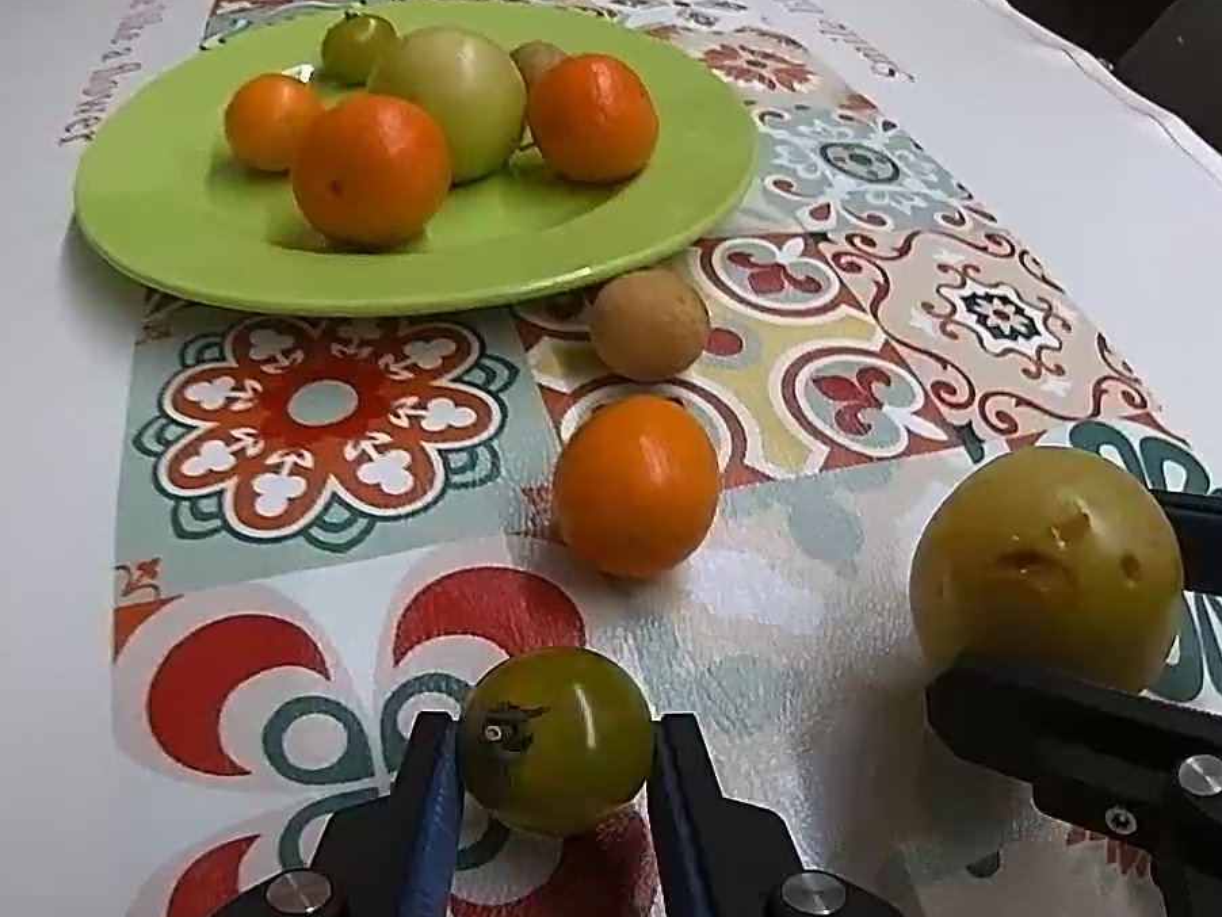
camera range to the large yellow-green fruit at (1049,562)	10.7 cm
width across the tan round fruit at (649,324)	2.7 cm
